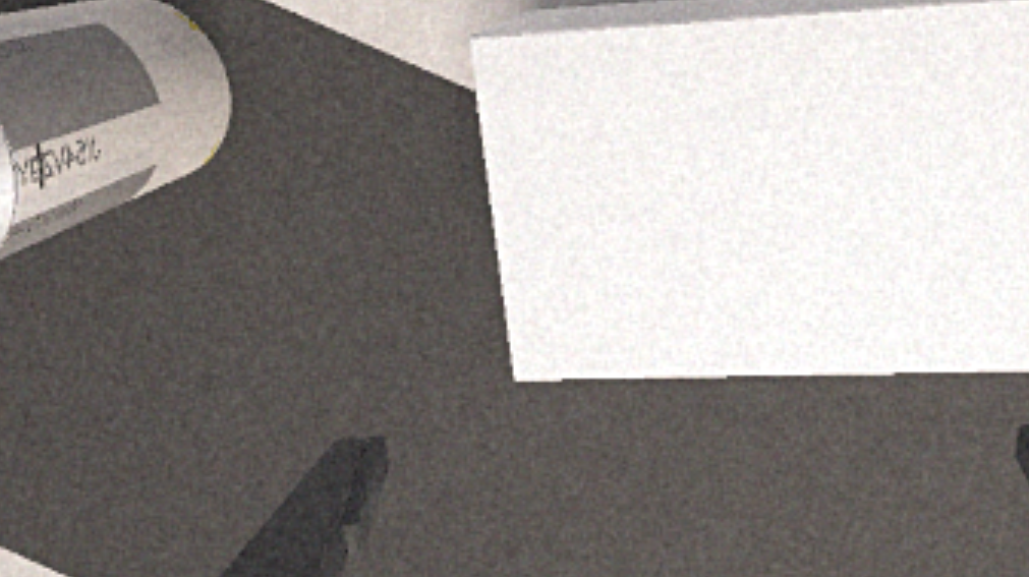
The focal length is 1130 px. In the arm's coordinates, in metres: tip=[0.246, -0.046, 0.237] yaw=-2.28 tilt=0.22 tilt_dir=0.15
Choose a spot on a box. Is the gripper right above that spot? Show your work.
Box: pixel (777, 181)
Going straight down, the gripper lands at: (761, 184)
Gap right in the picture ≈ 0.004 m
Gap up in the picture ≈ 0.001 m
Picture right, in the arm's axes = (cos(yaw), sin(yaw)) = (cos(-2.28), sin(-2.28)) = (-0.651, -0.759)
Picture up, in the arm's axes = (-sin(yaw), cos(yaw)) = (0.759, -0.651)
Move = gap right × picture right + gap up × picture up = 0.004 × (-0.651, -0.759) + 0.001 × (0.759, -0.651) = (-0.002, -0.004) m
Target = tip + move = (0.246, -0.046) + (-0.002, -0.004) = (0.244, -0.050) m
Distance to move = √((-0.002)² + (-0.004)²) = 0.004 m
Lined up (within 0.02 m)? 0.004 < 0.02, so yes
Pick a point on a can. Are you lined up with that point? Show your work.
Can: pixel (1, 129)
Going straight down, the gripper lands at: (761, 184)
Gap right in the picture ≈ -0.192 m
Gap up in the picture ≈ 0.022 m
Picture right, in the arm's axes = (cos(yaw), sin(yaw)) = (cos(-2.28), sin(-2.28)) = (-0.651, -0.759)
Picture up, in the arm's axes = (-sin(yaw), cos(yaw)) = (0.759, -0.651)
Move = gap right × picture right + gap up × picture up = -0.192 × (-0.651, -0.759) + 0.022 × (0.759, -0.651) = (0.142, 0.131) m
Target = tip + move = (0.246, -0.046) + (0.142, 0.131) = (0.388, 0.085) m
Distance to move = √(0.142² + 0.131²) = 0.193 m
Lined up (within 0.02 m)? 0.193 ≥ 0.02, so no
